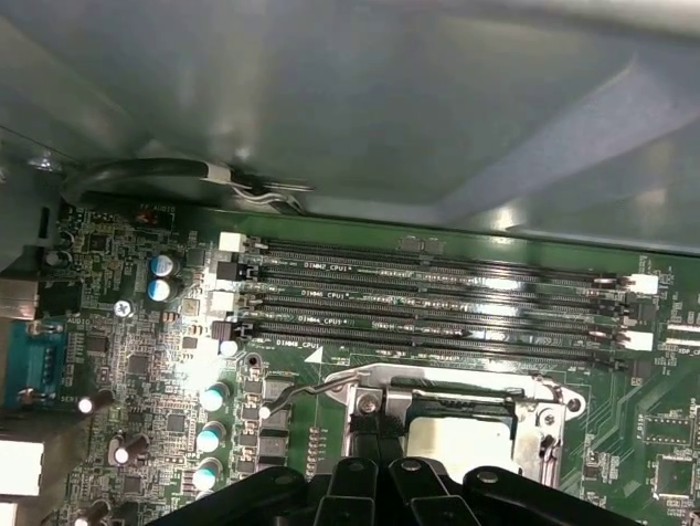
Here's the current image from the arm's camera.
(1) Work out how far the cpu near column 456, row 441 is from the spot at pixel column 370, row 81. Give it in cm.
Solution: 14.1
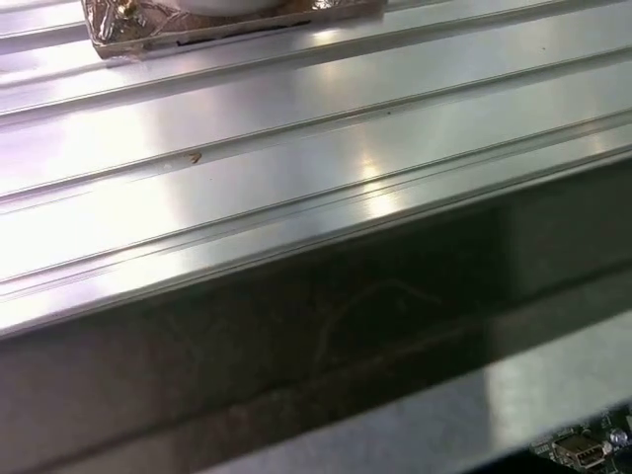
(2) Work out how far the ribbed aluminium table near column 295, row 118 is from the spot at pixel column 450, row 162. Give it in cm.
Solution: 9.3
